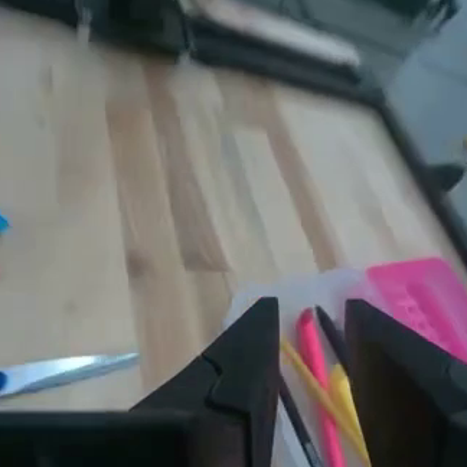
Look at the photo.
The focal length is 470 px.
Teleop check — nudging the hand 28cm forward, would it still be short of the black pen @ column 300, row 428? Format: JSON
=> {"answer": false}
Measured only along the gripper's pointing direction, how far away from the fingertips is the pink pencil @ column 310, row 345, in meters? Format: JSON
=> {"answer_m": 0.206}
